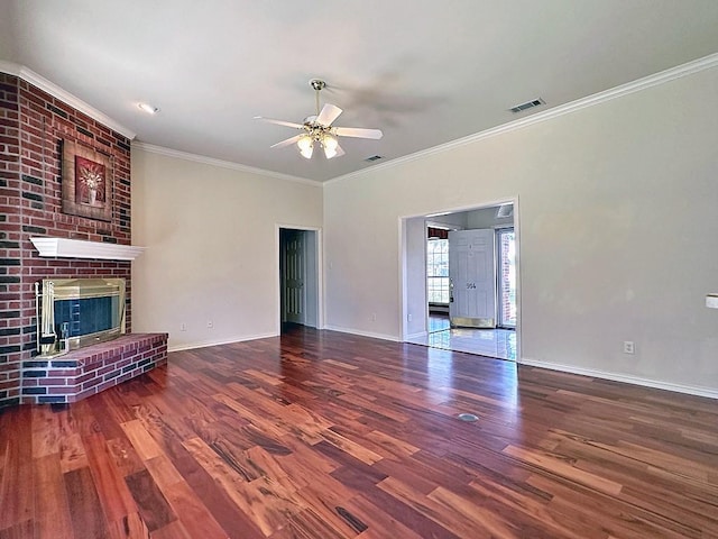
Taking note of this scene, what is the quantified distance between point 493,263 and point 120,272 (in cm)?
655

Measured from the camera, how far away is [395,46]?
2.92 m

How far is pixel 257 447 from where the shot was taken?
243 centimetres

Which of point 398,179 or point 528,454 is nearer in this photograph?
point 528,454

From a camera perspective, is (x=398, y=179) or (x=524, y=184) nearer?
(x=524, y=184)

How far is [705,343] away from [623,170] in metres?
1.79

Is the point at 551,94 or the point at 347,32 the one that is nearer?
the point at 347,32

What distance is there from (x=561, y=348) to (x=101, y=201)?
18.7ft

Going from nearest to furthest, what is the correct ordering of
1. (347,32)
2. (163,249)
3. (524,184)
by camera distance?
1. (347,32)
2. (524,184)
3. (163,249)

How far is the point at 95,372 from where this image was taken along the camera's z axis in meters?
3.55

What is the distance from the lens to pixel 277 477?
2.07 meters

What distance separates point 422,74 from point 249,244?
4.09 meters

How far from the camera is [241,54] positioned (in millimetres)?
3021

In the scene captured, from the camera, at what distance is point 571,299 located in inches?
160

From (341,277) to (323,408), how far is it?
4064 mm

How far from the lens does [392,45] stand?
9.54 feet

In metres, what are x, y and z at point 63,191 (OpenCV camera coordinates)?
(-3.12, -0.82, 3.81)

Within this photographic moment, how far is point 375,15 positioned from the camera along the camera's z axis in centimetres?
256

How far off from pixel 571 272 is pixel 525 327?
2.80ft

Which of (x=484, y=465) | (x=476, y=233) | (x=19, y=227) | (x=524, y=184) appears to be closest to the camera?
(x=484, y=465)

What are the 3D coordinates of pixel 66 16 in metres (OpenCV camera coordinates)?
(-2.08, -1.80, 2.57)

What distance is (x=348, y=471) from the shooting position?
2.14 meters

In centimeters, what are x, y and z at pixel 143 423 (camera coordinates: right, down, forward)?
(-169, 121, 282)
